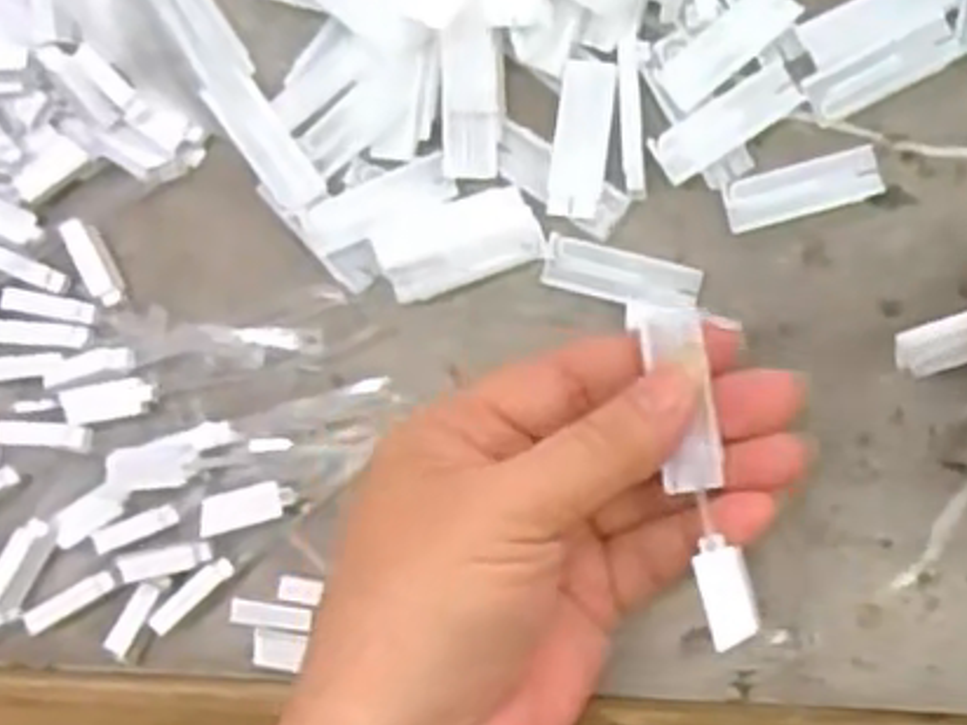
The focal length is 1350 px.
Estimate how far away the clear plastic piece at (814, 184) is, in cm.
36.0
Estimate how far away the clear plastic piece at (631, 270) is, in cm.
36.0
